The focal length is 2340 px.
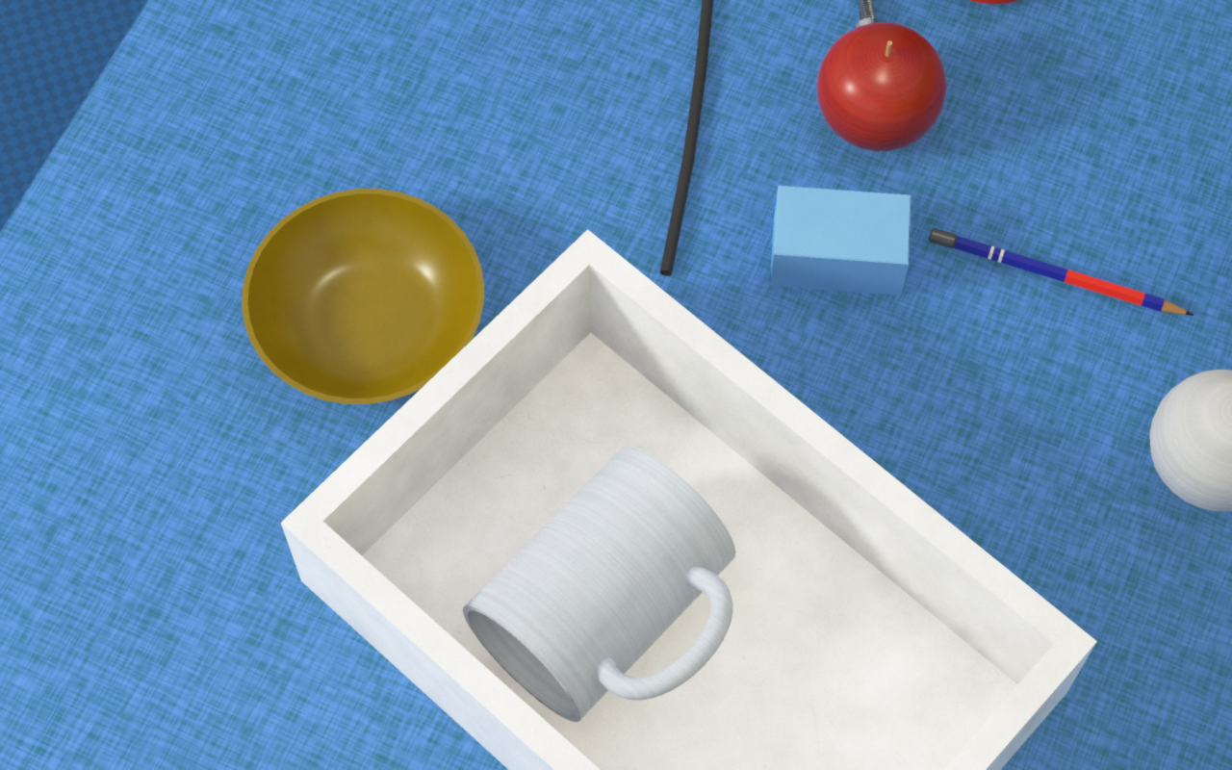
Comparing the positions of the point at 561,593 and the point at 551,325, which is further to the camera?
the point at 551,325

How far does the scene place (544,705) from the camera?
1074 millimetres

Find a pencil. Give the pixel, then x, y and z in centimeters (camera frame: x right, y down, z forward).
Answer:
(1054,271), at (21.8, -5.6, 116.4)

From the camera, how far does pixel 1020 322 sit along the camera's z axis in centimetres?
116.0

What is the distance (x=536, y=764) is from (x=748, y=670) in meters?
0.12

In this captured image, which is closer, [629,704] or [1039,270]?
[629,704]

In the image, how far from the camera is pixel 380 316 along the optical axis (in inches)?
45.53

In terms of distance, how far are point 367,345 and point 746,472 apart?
19.7 centimetres

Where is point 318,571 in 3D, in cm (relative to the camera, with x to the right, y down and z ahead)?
(-13.4, 8.4, 105.3)

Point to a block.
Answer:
(840, 240)

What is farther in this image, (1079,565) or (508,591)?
(1079,565)

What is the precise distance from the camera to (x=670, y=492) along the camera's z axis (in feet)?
3.41

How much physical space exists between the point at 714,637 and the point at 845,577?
109 millimetres

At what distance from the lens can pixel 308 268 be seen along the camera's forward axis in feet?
3.81

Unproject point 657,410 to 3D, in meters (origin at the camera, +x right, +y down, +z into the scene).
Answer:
(0.020, 0.012, 1.136)

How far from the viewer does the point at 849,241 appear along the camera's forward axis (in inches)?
44.88

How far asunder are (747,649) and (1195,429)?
0.751ft

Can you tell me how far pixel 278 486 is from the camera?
1123mm

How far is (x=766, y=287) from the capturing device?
1168 mm
